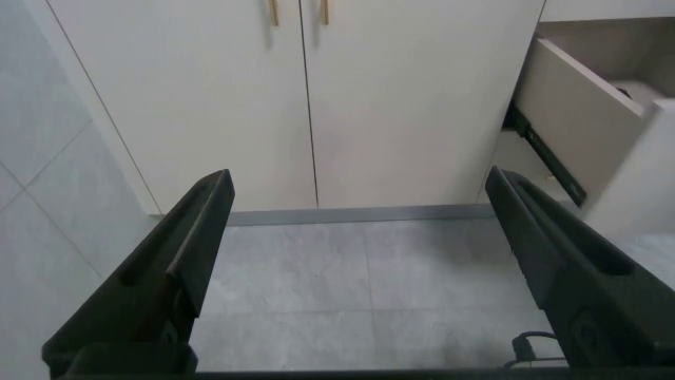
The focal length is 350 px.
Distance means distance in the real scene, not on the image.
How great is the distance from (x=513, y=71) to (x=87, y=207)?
0.903 m

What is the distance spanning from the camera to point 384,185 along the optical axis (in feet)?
2.841

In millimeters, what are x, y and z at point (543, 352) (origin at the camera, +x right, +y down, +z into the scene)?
(442, 339, 715)

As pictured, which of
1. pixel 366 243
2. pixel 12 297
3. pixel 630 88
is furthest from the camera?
pixel 366 243

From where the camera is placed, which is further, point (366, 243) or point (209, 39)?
point (366, 243)

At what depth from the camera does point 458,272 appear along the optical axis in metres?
0.899

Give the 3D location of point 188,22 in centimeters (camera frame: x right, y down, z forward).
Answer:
(-25.3, -29.1, 58.4)

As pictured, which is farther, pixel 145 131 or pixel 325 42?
pixel 145 131

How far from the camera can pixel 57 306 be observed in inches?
25.29

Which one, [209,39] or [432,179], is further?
[432,179]

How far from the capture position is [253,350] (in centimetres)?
77.7

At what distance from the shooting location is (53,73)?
62.2 centimetres

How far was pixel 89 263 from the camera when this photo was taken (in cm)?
72.3

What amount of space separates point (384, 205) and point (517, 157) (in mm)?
339

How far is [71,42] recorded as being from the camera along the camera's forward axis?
0.609m

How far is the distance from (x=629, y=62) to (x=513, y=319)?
60.1cm

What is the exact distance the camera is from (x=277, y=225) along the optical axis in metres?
1.095

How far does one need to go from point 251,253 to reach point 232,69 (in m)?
0.555

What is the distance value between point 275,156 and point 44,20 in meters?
0.470

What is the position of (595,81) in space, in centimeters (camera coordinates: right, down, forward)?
(38.5, -16.3, 50.1)

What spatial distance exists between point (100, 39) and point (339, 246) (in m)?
0.730

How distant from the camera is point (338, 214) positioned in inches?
42.00

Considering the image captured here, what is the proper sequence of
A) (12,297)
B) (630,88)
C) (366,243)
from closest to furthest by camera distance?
(12,297) < (630,88) < (366,243)
